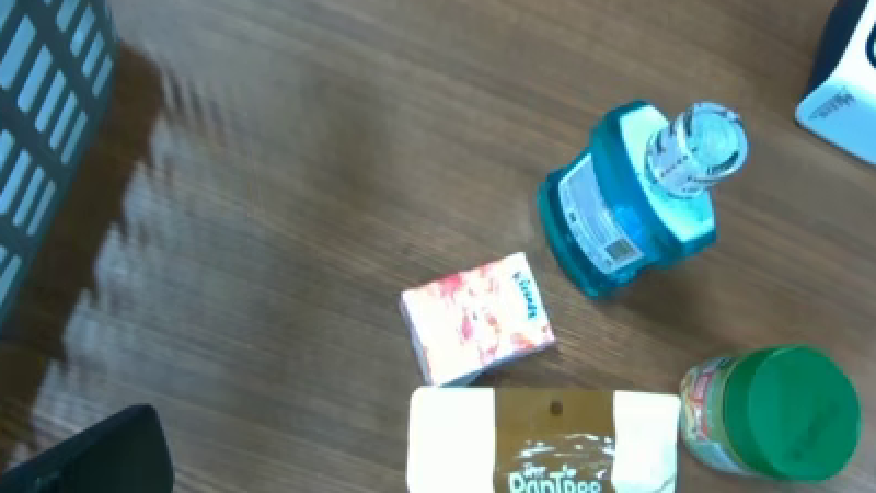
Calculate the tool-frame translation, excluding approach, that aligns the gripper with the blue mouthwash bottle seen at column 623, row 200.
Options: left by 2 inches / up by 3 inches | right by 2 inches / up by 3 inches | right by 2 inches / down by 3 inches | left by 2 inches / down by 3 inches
right by 2 inches / down by 3 inches
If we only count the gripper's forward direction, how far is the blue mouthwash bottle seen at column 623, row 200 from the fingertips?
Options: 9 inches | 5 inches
9 inches
